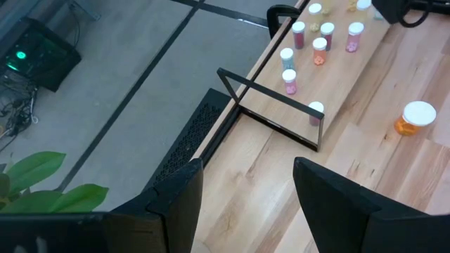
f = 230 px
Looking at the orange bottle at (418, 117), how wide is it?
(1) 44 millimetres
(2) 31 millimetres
1
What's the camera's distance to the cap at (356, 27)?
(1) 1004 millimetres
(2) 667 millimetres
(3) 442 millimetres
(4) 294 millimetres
3
